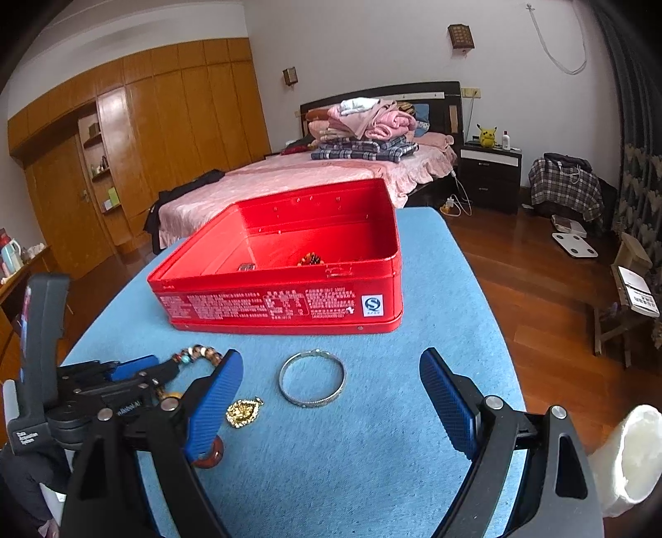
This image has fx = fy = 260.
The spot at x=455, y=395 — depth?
7.3 cm
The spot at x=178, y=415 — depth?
6.2 cm
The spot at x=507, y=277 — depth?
97.9 cm
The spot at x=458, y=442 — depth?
6.3 cm
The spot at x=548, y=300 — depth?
80.4 cm
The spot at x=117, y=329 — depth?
26.5 cm
